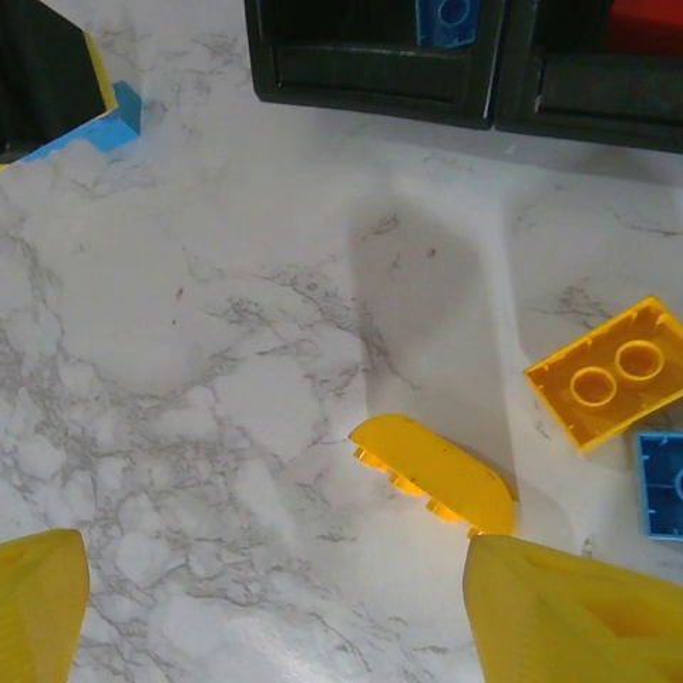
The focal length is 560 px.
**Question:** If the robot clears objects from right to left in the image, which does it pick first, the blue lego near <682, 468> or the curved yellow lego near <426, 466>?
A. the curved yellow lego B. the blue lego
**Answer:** B. the blue lego

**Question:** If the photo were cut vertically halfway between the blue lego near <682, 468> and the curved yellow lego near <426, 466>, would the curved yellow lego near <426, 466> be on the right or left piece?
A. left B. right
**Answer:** A. left

